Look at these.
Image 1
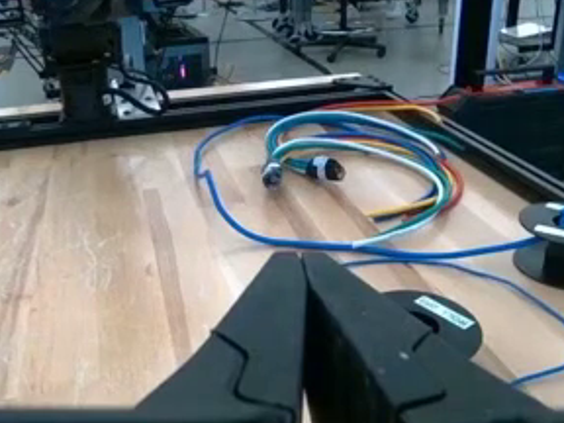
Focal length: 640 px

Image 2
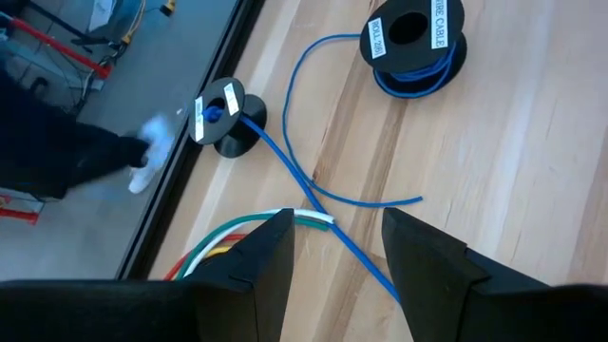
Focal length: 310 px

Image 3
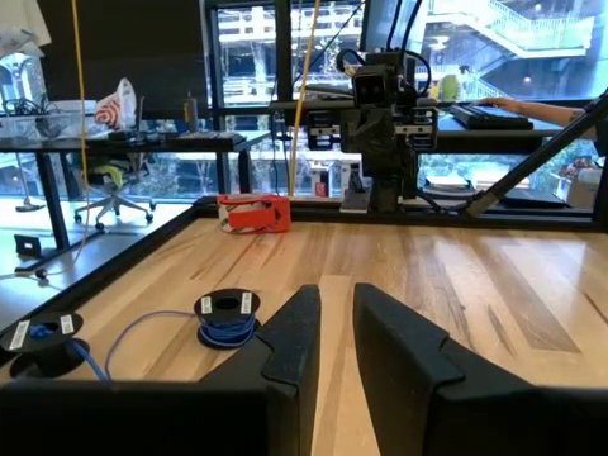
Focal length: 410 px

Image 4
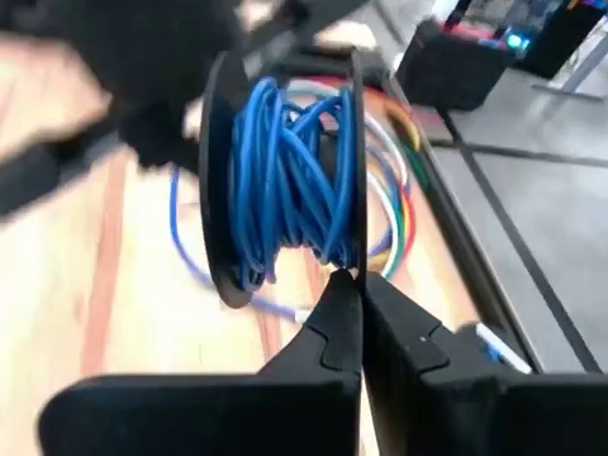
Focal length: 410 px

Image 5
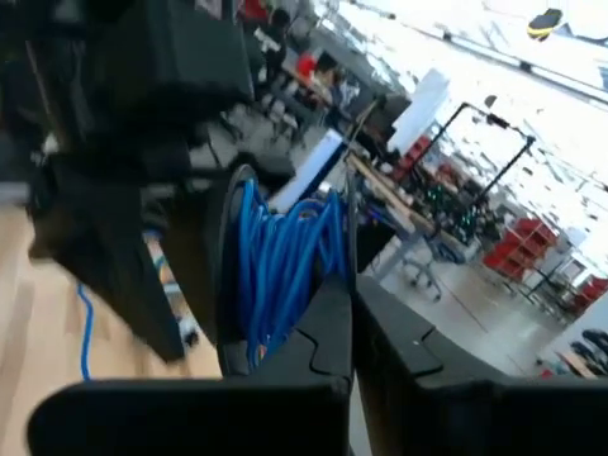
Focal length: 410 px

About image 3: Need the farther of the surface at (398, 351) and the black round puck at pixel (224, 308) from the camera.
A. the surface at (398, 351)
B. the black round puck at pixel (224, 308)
B
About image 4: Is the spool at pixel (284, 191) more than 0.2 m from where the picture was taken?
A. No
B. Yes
A
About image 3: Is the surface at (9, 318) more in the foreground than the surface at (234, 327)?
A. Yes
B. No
B
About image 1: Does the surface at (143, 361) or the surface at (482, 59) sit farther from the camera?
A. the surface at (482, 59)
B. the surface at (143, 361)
A
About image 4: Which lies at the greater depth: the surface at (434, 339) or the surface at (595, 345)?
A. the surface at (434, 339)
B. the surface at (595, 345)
B
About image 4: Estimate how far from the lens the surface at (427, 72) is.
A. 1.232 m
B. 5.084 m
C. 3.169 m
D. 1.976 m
D
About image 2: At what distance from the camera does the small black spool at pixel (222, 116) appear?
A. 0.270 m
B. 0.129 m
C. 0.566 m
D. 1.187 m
A
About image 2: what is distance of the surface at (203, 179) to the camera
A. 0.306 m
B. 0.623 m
A
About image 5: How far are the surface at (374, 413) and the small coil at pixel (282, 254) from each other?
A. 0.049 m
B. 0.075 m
A
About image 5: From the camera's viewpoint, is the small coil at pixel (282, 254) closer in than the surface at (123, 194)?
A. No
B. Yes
B
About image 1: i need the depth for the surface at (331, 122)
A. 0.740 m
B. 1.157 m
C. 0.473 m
A
